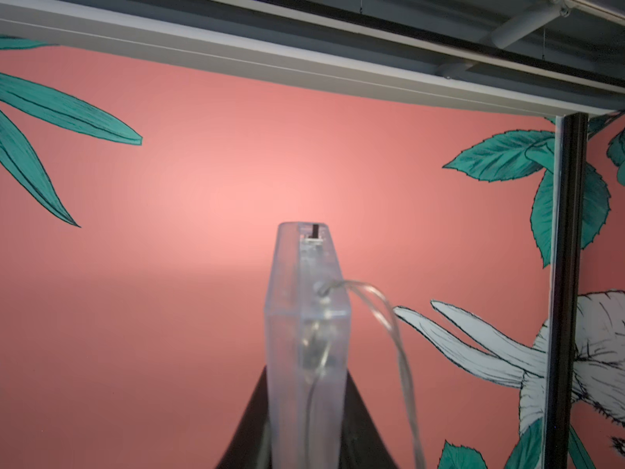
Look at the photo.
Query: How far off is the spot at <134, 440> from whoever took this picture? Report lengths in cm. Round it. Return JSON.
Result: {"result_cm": 39}
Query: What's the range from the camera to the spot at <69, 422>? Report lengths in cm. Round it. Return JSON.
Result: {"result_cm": 36}
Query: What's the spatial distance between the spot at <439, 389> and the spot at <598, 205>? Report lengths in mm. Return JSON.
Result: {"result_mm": 504}
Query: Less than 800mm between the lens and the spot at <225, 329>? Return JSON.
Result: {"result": true}
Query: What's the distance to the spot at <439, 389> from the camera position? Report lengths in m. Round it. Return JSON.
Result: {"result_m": 0.58}
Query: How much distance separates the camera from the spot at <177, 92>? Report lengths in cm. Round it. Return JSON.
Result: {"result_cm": 39}
